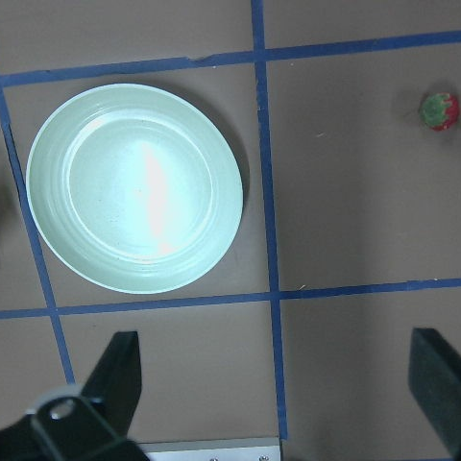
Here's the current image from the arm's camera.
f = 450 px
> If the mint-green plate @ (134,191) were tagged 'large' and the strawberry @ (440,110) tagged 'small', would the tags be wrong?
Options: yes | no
no
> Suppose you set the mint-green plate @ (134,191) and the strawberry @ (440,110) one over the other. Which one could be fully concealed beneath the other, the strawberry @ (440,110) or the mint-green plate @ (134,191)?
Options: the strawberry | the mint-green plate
the strawberry
